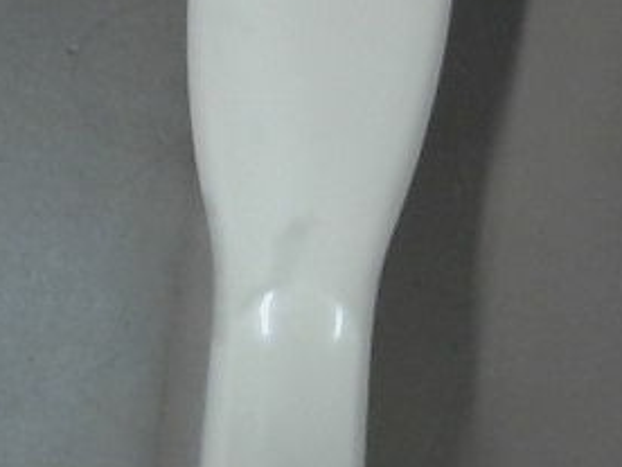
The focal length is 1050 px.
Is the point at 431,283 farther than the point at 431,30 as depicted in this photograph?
Yes

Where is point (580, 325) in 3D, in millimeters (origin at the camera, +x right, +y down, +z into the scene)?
(52, 18, 206)

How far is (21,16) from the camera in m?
0.20

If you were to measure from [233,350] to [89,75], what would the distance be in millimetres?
72

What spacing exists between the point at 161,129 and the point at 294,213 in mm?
55

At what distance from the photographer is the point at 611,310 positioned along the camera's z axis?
8.11 inches

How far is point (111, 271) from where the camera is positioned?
0.658 ft

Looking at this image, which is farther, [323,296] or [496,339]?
[496,339]

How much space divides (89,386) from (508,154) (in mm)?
92

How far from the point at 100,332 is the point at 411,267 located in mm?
62

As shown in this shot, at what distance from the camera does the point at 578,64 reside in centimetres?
20.3

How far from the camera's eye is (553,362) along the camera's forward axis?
206 millimetres

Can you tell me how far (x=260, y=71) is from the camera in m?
0.15

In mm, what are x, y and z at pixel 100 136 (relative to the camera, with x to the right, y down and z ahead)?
(-40, -18, 199)

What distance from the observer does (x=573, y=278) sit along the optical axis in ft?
0.67

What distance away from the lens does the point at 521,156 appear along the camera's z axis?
0.668 ft

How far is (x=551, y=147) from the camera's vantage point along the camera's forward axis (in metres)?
0.20

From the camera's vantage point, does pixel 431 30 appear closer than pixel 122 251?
Yes

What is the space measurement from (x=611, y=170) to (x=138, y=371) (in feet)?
0.32

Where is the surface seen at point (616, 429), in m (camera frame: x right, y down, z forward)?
(0.060, 0.039, 0.207)

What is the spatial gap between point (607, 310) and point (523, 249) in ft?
0.07
